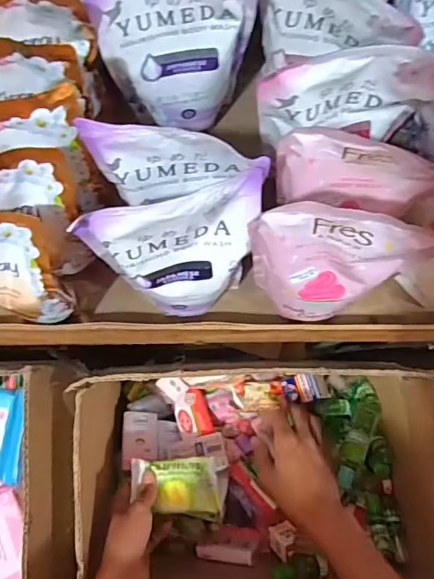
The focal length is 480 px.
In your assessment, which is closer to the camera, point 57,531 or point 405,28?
point 405,28

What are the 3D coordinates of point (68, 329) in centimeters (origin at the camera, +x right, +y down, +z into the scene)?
(-14.3, 3.8, 45.5)

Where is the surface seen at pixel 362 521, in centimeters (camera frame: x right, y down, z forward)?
(18.5, 29.5, 62.9)

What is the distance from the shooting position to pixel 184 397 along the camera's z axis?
73.7 cm

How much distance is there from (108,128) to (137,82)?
0.459 ft

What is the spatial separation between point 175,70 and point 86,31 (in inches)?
3.31

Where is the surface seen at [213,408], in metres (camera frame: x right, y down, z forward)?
(-0.006, 0.182, 0.742)

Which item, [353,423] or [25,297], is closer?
[25,297]

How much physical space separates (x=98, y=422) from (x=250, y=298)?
0.30 metres

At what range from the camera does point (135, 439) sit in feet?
2.23

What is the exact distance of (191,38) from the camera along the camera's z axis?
0.40 meters

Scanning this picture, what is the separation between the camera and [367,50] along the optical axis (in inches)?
12.99

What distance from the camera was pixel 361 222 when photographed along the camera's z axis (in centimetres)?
32.2

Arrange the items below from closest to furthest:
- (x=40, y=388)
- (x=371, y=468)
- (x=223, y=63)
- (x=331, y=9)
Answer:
(x=331, y=9) < (x=223, y=63) < (x=40, y=388) < (x=371, y=468)

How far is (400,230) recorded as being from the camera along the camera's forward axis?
12.61 inches

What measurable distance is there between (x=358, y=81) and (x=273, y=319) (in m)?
0.23

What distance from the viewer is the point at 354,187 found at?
389 millimetres

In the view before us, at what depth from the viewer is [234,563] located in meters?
0.66

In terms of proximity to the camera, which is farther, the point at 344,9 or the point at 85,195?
the point at 85,195

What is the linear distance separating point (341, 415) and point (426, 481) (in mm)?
163

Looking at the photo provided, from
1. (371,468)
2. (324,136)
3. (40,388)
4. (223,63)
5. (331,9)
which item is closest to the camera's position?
(324,136)

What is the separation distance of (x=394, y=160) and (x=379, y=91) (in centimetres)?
6.0

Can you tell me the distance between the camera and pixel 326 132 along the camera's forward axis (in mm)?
329
